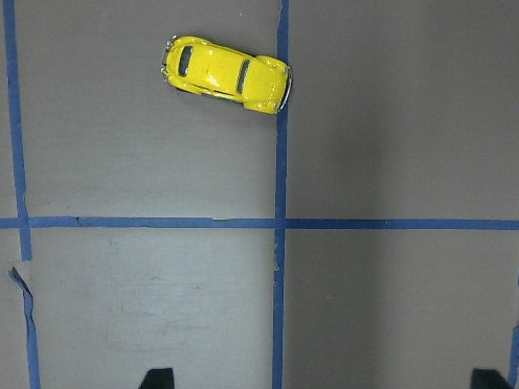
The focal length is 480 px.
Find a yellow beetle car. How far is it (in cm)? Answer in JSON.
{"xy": [202, 68], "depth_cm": 41.3}
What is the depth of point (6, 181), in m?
0.451
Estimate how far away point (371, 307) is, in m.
0.482
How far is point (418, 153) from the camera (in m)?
0.457
